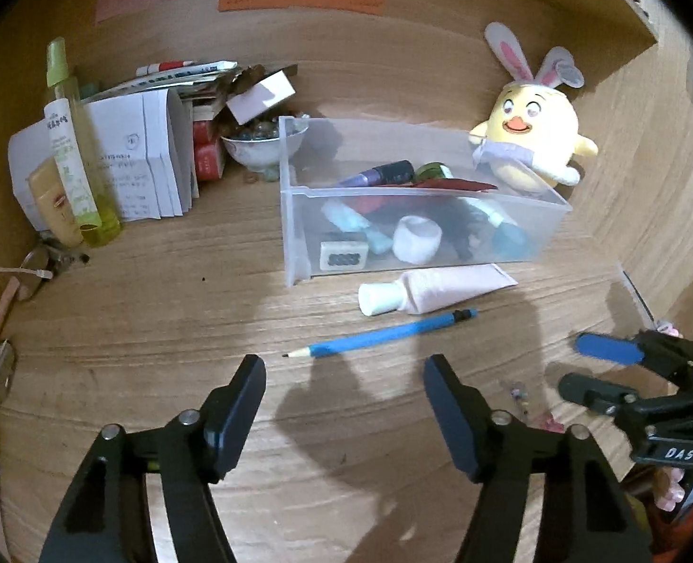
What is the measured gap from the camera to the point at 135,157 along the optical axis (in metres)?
0.196

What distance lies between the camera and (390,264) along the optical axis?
0.223 m

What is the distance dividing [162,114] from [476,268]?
0.969ft

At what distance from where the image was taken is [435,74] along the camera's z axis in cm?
34.2

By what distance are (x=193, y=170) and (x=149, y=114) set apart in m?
0.094

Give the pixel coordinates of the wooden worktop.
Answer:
[155,311]

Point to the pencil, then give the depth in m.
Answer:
(383, 335), 0.181 m

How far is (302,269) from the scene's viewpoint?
0.206 m

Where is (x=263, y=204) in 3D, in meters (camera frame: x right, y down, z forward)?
(-0.084, -0.078, 0.281)

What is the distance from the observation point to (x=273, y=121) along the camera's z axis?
0.300 m

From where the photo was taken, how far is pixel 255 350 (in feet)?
0.560

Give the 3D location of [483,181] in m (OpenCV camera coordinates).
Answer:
(0.181, -0.133, 0.341)

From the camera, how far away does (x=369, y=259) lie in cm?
21.5

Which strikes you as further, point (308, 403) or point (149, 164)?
point (149, 164)

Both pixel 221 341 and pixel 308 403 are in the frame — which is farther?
pixel 221 341

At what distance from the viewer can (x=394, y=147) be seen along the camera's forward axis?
0.999 ft

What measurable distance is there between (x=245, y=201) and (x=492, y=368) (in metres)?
0.272

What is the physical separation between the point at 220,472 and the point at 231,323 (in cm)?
13.2

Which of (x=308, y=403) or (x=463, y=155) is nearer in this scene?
(x=308, y=403)
